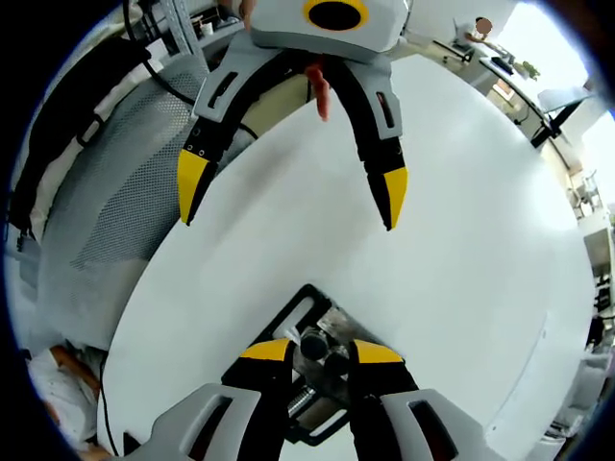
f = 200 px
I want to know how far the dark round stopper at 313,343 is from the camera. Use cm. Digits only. 13
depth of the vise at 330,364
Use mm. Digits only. 135
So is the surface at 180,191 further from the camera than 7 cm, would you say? Yes
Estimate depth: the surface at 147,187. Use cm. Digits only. 19
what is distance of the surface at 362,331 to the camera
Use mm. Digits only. 150
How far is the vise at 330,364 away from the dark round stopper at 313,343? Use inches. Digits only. 1
